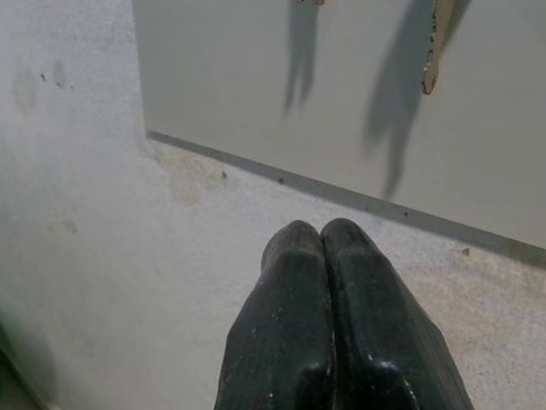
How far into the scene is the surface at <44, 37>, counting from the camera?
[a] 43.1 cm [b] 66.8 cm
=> [a]
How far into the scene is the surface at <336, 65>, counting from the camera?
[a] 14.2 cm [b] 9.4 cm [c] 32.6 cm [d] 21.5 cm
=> [d]
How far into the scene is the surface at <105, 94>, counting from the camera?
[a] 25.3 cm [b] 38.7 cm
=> [b]
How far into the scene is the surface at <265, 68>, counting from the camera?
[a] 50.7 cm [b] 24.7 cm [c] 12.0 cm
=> [b]
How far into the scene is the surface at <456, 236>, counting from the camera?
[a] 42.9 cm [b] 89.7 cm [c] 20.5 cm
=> [c]
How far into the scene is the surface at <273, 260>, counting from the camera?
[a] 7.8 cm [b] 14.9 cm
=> [a]
